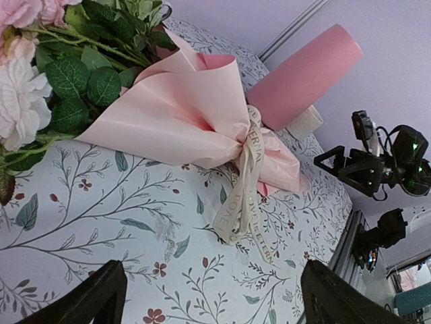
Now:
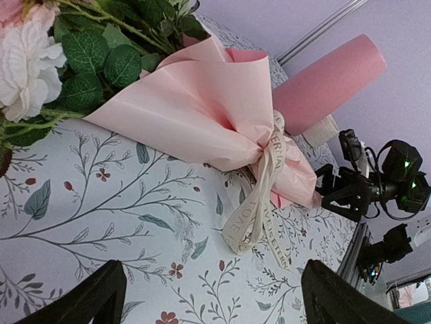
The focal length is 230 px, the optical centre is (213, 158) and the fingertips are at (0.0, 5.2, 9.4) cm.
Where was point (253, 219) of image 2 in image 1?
[240, 212]
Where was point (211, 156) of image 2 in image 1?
[192, 158]
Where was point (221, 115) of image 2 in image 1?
[199, 119]
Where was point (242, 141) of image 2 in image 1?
[221, 140]
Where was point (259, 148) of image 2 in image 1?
[239, 144]
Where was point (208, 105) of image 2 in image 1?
[186, 111]
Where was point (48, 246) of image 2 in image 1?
[39, 253]
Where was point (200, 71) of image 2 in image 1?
[174, 81]
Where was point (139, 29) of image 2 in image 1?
[114, 47]
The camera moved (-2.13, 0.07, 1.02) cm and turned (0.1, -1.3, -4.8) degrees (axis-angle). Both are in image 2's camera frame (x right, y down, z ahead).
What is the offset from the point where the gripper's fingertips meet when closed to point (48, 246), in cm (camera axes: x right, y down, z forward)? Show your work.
In image 1: (39, 253)
Lens distortion: too large to triangulate
Depth by eye ≈ 12.3 cm
Right of the camera ≈ -11.4 cm
Down from the camera ≈ 6.0 cm
From the fingertips = (right, down, depth) − fingertips = (-11.4, 6.0, 12.3) − (0.0, 5.2, 9.4) = (-11.4, 0.8, 2.9) cm
Would closing now pinch that exact spot? no
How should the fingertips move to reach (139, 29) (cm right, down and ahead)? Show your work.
In image 1: (114, 47)
Lens distortion: too large to triangulate
Depth by eye ≈ 18.8 cm
Right of the camera ≈ -7.1 cm
Down from the camera ≈ -12.4 cm
From the fingertips = (right, down, depth) − fingertips = (-7.1, -12.4, 18.8) − (0.0, 5.2, 9.4) = (-7.1, -17.6, 9.4) cm
Would closing now pinch that exact spot? no
